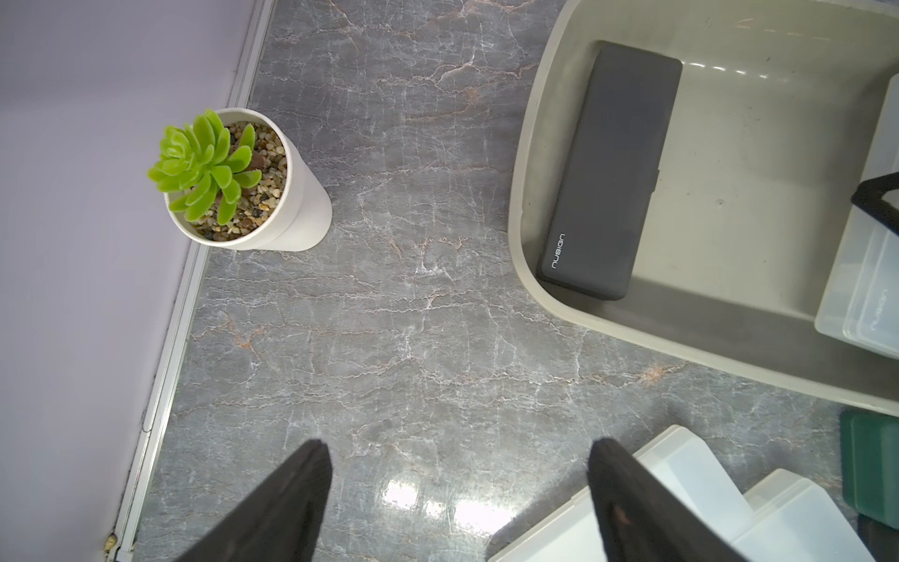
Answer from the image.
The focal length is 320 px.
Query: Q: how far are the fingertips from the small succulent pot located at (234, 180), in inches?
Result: The small succulent pot located at (234, 180) is 8.2 in away.
